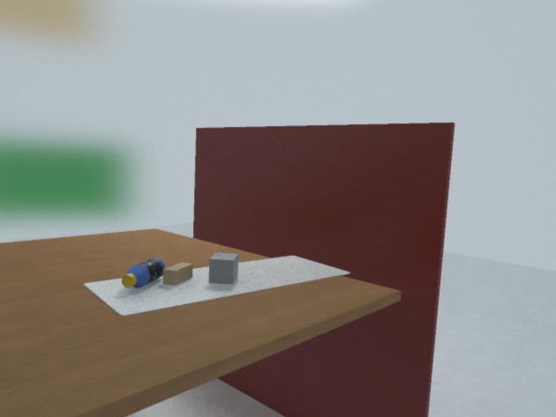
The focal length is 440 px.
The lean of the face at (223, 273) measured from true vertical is 0 deg.
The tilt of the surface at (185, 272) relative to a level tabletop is 89 deg.
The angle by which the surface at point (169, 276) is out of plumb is 0 deg.
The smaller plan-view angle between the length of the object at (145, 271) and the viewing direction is 12 deg.
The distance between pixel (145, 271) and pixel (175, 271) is 2.9 inches.
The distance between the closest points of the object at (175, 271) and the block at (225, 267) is 2.0 inches.
